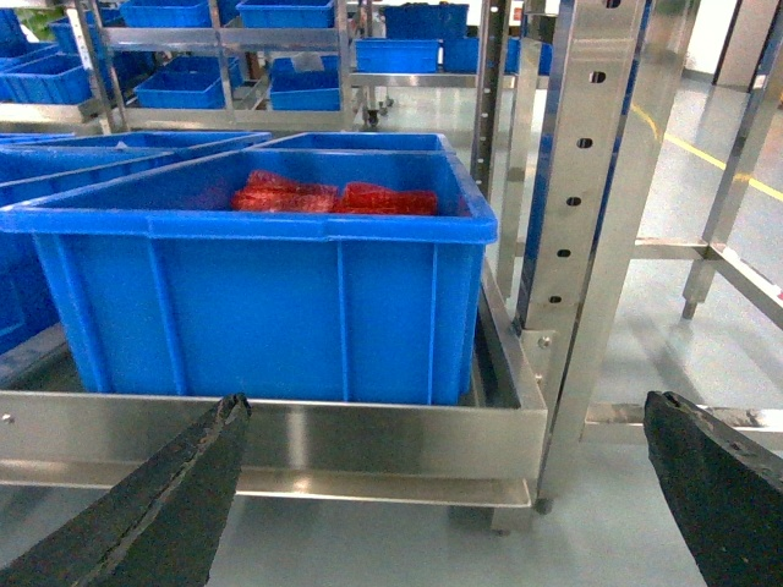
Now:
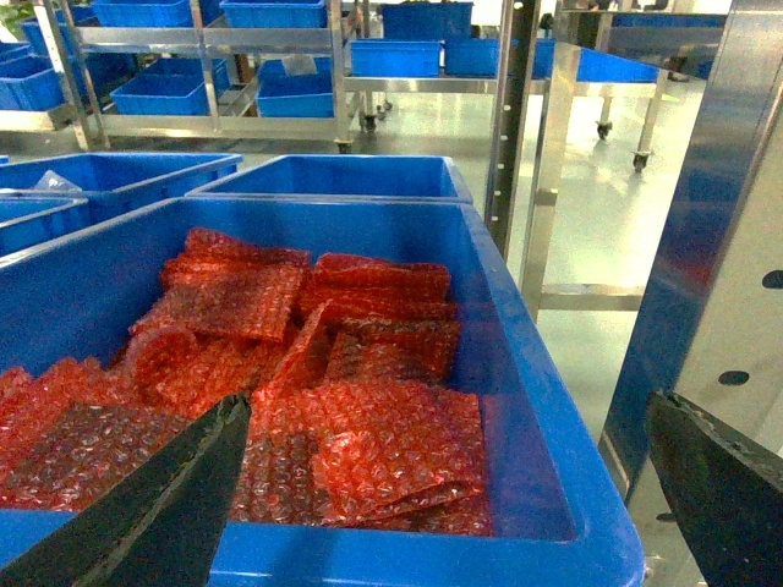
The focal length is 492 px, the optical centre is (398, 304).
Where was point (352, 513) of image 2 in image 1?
hidden
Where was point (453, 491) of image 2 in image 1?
hidden
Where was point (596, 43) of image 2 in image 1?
[552, 38]
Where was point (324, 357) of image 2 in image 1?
hidden
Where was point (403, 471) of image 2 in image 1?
hidden
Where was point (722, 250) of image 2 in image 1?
[555, 129]
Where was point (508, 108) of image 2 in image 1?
[486, 90]
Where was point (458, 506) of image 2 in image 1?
hidden
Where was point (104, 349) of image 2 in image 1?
hidden
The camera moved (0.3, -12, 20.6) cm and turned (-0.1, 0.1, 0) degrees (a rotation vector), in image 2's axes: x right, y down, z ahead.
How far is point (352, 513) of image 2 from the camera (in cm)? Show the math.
Match in image 1: hidden, so can't triangulate
Estimated depth ~ 22.6 cm
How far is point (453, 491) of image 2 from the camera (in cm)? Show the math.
Match in image 1: hidden, so can't triangulate
Estimated depth ~ 23.6 cm
